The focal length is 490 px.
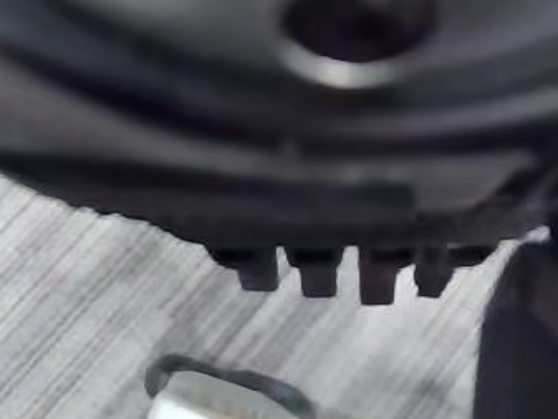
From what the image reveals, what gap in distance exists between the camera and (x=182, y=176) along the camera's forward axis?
0.053m

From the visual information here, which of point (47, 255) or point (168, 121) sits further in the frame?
point (47, 255)

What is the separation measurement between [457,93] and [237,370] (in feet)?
1.867

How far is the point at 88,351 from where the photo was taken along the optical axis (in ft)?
1.923

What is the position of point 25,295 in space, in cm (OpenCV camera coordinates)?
(-29.0, 10.2, 59.9)

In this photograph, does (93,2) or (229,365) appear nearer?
(93,2)

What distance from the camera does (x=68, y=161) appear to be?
5.5cm

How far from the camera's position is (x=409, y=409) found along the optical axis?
0.565m

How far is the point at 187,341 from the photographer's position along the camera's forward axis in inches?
23.00

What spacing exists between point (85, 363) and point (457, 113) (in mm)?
621

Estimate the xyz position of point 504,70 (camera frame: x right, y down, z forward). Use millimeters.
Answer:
(18, -11, 41)

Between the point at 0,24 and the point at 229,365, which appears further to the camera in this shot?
the point at 229,365

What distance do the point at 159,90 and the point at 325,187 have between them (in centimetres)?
1.7

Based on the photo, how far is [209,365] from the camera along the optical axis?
0.574 meters

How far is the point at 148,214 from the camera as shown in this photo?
69mm

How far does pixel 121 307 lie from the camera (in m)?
0.594

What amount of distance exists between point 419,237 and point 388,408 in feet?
1.860

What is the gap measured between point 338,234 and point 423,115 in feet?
0.088

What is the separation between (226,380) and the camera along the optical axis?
22.39 inches

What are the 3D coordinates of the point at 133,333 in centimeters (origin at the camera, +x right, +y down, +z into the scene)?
(-17.1, 14.7, 58.8)
